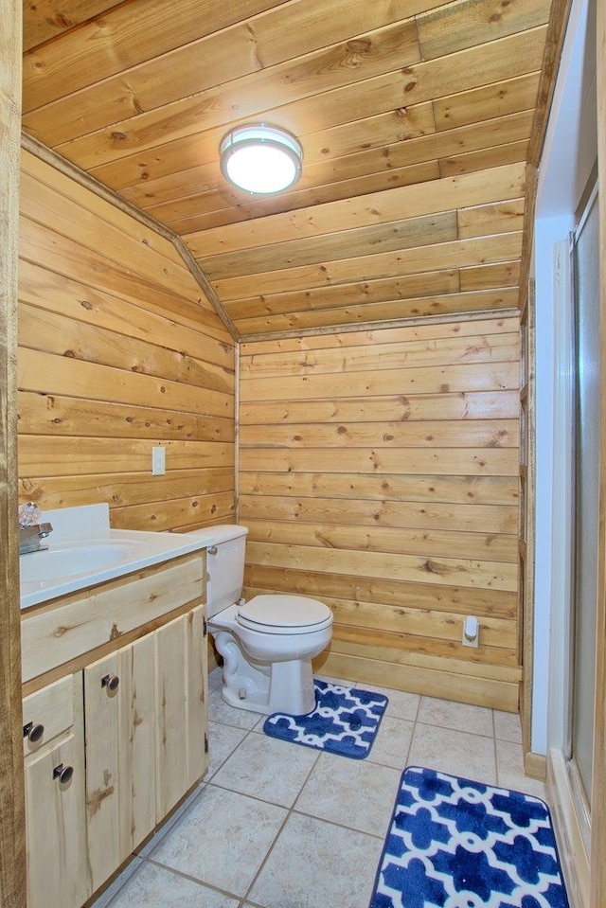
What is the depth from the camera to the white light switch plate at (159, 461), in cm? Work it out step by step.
Opposite edges: (158, 445), (158, 476)
Actual span across the view ~ 13.9 cm
Span in the image = 476 - 445 = 31 px
Focal length ~ 460 px
Distance from the camera = focal length * actual span / span in the image = 460 * 13.9 / 31 = 206.3 cm
